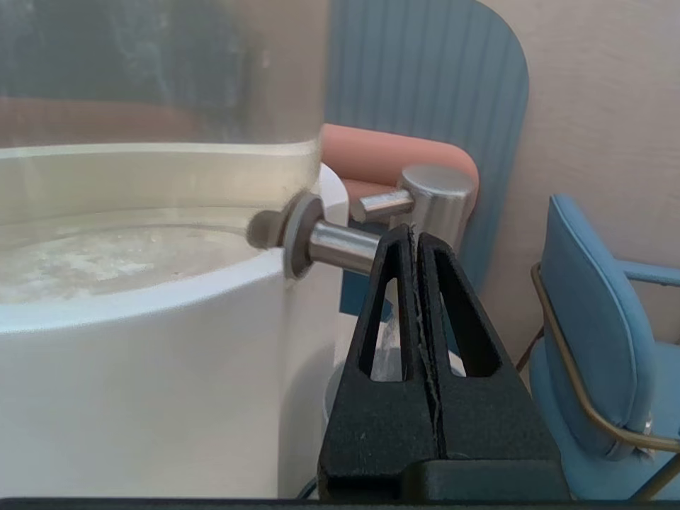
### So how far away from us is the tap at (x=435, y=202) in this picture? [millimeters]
Looks like 165 millimeters.

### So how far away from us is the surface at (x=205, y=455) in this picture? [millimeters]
Looks like 191 millimeters.

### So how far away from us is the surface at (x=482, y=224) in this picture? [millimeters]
Looks like 1152 millimeters.

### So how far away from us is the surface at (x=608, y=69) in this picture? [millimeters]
Looks like 940 millimeters.

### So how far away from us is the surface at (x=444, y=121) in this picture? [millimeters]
Looks like 1058 millimeters.

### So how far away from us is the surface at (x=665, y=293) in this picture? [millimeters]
Looks like 1108 millimeters.

